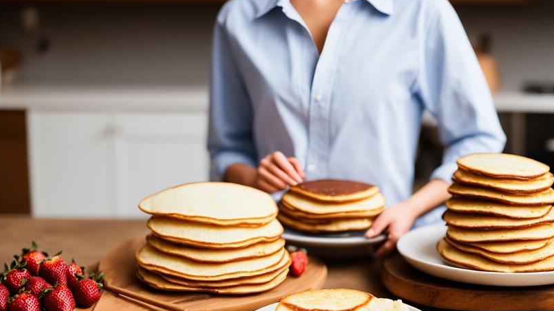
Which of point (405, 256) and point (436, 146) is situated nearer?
point (405, 256)

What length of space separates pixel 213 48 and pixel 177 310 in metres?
0.86

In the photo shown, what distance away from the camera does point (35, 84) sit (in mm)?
4358

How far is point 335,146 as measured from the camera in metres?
1.65

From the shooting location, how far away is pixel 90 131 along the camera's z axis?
3687 mm

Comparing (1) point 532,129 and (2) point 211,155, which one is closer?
(2) point 211,155

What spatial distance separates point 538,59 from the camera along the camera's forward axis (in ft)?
13.8

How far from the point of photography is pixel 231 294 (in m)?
1.14

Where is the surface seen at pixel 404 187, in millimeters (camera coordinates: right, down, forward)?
(305, 76, 1718)

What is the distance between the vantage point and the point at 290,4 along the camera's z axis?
1.68 meters

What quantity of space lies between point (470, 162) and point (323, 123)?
18.8 inches

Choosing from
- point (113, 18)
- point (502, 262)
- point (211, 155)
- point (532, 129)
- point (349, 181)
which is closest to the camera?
point (502, 262)

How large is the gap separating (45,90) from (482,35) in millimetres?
2535

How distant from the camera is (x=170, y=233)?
3.78 feet

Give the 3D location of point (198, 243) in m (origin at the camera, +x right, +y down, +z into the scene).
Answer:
(-0.12, 0.14, 1.13)

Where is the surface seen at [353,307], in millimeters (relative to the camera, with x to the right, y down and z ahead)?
(102, 205, 965)

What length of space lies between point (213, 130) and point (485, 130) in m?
0.67

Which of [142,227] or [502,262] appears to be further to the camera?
[142,227]

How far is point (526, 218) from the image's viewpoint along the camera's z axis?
44.8 inches

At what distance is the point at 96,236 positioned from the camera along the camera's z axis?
1.60 meters

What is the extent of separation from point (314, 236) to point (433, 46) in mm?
534

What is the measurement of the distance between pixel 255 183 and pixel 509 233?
615 millimetres

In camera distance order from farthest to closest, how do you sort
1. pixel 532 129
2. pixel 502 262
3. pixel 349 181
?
pixel 532 129 > pixel 349 181 > pixel 502 262
